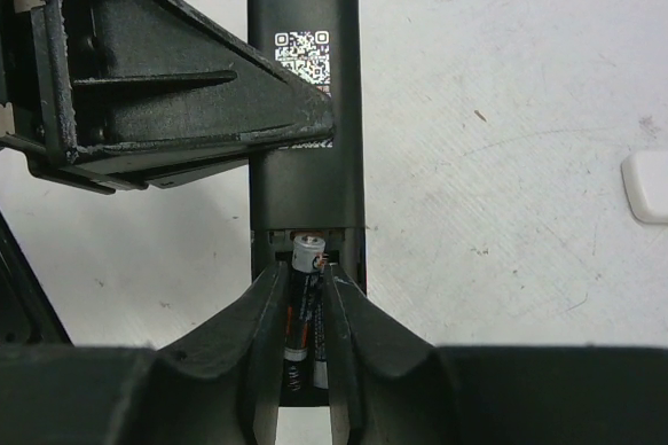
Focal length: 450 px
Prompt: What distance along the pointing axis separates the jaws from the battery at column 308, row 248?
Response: It's 0.5 cm.

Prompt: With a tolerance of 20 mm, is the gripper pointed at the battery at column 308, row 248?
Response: yes

